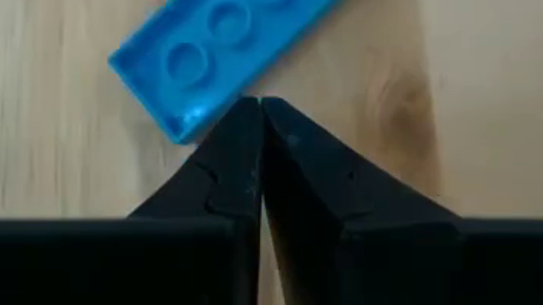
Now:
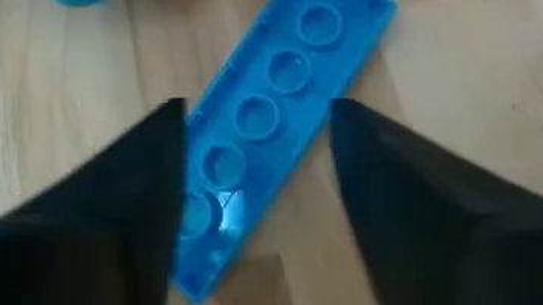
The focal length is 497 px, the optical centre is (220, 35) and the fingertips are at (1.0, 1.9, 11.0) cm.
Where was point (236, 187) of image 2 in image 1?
[235, 45]
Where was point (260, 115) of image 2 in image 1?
out of view
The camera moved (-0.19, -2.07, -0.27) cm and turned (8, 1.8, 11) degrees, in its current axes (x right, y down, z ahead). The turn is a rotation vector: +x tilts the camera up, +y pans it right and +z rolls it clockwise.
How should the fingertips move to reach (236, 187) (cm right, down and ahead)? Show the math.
Same point in image 1: (235, 45)
Lens distortion: small
Without the rotation = (235, 45) rotated by (-8, -1.8, -11) degrees = (228, 113)
Shift in y = 113 - 187 = -74 px
Pixels from centre = 113 - 35 = 78 px
Depth = (focal length × move down - pixels from centre × move ahead) / shift = (497 × (-2.07) - 78 × (-0.27)) / (-74) = (-1028.79 - (-21.06)) / (-74) = -1007.73 / (-74) = 13.6 cm
Right of the camera = (x - centre x) × depth / focal length = (236 - 220) × 13.6 / 497 = 0.4 cm
Down from the camera = (y - centre y) × depth / focal length = (187 - 35) × 13.6 / 497 = 4.2 cm
From the fingertips = (right, down, depth) - fingertips = (0.4, 4.2, 13.6) - (1.0, 1.9, 11.0) = (-0.6, 2.3, 2.6) cm
Between the fingers? no
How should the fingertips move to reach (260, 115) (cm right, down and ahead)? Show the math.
Same point in image 1: out of view, so can't triangulate
Estimated depth ≈ 14.2 cm
Right of the camera = (x - centre x) × depth / focal length = (260 - 220) × 14.2 / 497 = 1.1 cm
Down from the camera = (y - centre y) × depth / focal length = (115 - 35) × 14.2 / 497 = 2.3 cm
From the fingertips = (right, down, depth) - fingertips = (1.1, 2.3, 14.2) - (1.0, 1.9, 11.0) = (0.1, 0.4, 3.2) cm
Between the fingers? no
